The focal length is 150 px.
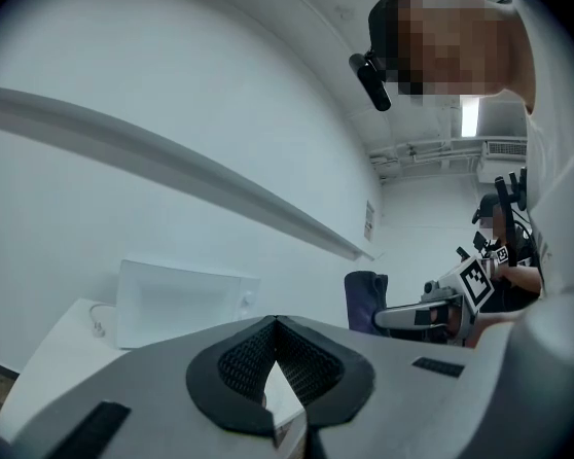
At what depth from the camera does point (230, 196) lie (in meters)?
0.90

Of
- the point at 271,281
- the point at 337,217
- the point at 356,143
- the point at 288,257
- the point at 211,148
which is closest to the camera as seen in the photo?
the point at 211,148

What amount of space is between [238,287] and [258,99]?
110.6 cm

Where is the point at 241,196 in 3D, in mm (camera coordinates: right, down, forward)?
(-287, -214, 946)

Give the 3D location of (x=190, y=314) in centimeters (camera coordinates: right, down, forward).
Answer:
(-28.0, 24.8, 36.6)

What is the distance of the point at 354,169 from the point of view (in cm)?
186.4

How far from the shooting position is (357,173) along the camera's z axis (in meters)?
1.93

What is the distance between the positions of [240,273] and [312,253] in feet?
2.52

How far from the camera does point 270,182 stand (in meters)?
0.91

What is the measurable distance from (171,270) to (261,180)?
2.214ft

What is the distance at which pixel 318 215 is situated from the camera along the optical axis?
1261 mm

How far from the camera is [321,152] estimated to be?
1323 millimetres

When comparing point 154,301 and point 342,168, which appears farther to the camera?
point 342,168

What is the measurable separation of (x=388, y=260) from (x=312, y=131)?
242.2 cm

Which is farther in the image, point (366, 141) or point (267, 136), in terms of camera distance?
point (366, 141)

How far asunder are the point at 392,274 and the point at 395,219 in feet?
3.26

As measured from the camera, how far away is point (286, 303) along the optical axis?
121.0 cm

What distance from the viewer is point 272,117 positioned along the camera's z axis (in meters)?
0.92

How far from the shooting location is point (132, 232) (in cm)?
51.6

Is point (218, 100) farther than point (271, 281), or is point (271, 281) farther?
point (271, 281)

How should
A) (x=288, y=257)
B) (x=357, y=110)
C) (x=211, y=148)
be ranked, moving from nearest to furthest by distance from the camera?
(x=211, y=148) → (x=288, y=257) → (x=357, y=110)

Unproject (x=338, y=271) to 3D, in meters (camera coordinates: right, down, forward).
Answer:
(0.658, 0.517, 1.869)

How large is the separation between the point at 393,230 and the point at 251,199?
8.812 feet
